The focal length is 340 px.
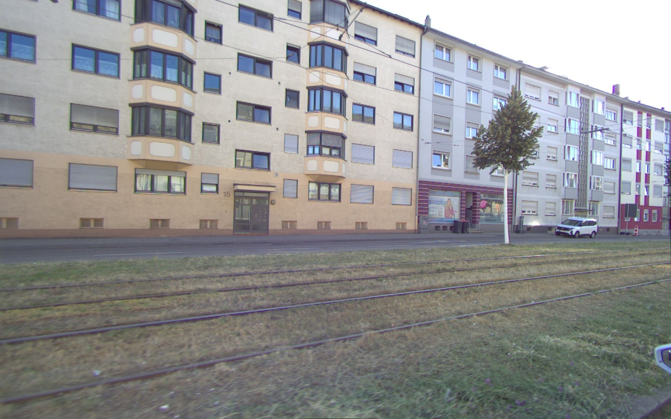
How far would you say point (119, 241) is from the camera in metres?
15.2

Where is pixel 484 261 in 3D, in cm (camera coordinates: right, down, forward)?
(451, 144, 1056)

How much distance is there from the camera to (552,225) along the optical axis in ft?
108

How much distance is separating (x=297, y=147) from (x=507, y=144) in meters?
12.2

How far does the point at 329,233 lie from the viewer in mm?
21933

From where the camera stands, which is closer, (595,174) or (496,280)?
(496,280)

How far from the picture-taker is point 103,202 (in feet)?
56.4

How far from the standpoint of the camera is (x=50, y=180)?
16175 mm

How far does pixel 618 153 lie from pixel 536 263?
142 feet

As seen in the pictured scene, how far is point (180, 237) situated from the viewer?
54.0 ft

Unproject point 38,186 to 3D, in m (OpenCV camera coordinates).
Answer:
(-13.88, -1.12, 15.96)

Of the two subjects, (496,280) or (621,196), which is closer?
(496,280)

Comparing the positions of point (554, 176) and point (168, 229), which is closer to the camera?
point (168, 229)

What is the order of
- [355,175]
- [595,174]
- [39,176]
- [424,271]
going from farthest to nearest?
[595,174]
[355,175]
[39,176]
[424,271]

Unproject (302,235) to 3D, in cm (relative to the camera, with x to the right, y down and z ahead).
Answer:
(-203, 132, 1970)

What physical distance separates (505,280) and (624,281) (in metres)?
3.16

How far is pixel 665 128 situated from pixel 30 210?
224ft

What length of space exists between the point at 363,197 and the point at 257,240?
9983mm

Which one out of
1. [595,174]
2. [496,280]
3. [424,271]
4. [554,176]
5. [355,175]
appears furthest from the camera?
[595,174]

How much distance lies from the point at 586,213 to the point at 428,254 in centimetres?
3721

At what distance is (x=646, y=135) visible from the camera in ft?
147

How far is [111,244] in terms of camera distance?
13.6m

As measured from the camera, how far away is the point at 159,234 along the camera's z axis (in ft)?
56.7
